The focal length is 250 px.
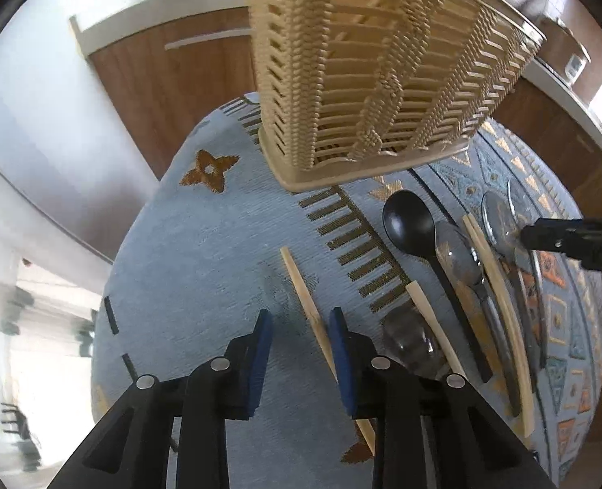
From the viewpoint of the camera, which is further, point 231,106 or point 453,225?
point 231,106

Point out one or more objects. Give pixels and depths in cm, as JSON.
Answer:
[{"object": "woven-look plastic basket", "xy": [367, 79], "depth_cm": 8.8}, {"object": "glossy black spoon", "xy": [412, 226], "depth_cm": 13.2}, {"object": "pale wooden chopstick", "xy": [306, 295], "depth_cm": 13.1}]

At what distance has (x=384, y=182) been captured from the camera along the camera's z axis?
0.533 feet

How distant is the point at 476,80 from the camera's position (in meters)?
0.09

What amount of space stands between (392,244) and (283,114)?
0.317ft

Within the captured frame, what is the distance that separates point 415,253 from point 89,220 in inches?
17.67

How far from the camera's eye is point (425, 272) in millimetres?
139

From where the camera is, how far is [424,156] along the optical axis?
16.7 cm

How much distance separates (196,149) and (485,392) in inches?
10.63

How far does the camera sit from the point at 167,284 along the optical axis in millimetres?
131

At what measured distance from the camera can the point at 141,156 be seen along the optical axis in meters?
0.46

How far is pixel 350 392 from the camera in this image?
2.66 inches

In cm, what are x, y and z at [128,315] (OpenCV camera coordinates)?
(-10.6, 4.2, 12.2)

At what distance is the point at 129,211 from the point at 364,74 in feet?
1.69

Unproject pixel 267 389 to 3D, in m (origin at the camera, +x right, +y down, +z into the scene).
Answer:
(-0.017, 0.074, 0.112)

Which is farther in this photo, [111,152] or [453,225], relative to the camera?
[111,152]

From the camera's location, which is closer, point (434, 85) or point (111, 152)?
point (434, 85)

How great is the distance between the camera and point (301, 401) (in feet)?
0.36
